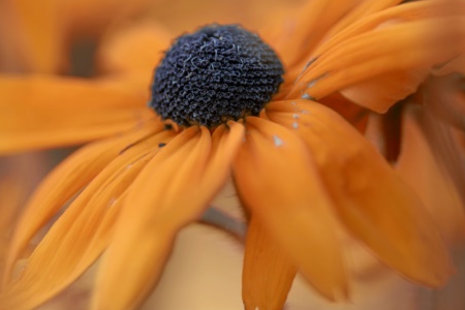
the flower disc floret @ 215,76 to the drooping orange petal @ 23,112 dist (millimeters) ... 31
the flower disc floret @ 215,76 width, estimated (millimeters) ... 15
